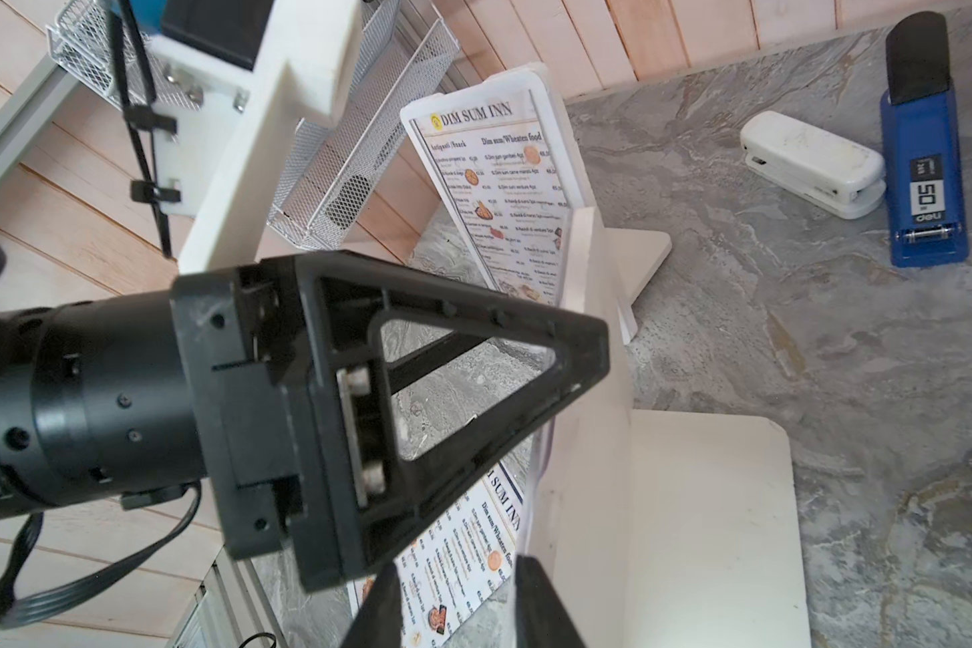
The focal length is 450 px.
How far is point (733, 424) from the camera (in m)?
0.29
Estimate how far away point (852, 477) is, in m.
0.25
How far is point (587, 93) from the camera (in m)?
0.63
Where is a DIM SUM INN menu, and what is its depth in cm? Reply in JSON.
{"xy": [459, 560], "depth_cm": 39.2}
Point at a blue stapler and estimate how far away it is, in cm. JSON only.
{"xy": [918, 103], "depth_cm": 27.4}
